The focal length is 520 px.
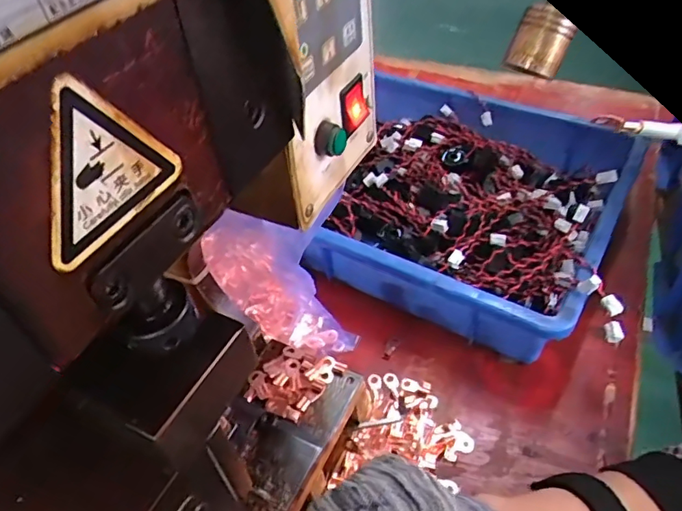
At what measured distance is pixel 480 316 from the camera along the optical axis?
0.406m

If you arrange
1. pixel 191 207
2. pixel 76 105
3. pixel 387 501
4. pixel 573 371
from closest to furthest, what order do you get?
pixel 76 105, pixel 191 207, pixel 387 501, pixel 573 371

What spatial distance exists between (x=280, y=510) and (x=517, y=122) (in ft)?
1.431

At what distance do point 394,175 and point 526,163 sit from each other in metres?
0.145

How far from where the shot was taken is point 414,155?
0.559m

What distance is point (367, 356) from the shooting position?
455 millimetres

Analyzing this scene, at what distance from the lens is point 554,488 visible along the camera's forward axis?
31.8 cm

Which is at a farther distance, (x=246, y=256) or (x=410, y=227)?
(x=410, y=227)

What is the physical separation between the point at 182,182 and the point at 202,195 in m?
0.013

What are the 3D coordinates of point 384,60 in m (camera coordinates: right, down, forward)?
(0.069, -0.309, 0.815)

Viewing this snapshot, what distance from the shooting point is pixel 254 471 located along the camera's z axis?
32.1 cm

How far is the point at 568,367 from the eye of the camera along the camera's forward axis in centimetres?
44.0

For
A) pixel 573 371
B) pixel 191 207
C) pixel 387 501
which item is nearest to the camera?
pixel 191 207

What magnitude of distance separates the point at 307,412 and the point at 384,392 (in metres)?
0.094

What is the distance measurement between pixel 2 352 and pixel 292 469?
231mm

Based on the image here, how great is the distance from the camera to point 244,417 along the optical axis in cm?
34.9

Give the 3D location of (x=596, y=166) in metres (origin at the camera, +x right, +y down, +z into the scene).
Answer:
(0.273, -0.095, 0.551)

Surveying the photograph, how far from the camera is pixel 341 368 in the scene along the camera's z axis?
37.6 centimetres

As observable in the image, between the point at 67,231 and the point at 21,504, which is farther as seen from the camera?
the point at 21,504

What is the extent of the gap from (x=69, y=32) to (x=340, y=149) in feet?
0.605

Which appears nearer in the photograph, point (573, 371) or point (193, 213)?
point (193, 213)

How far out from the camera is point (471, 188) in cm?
54.5

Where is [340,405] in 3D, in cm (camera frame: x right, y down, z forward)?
(0.0, 10.5, 36.1)
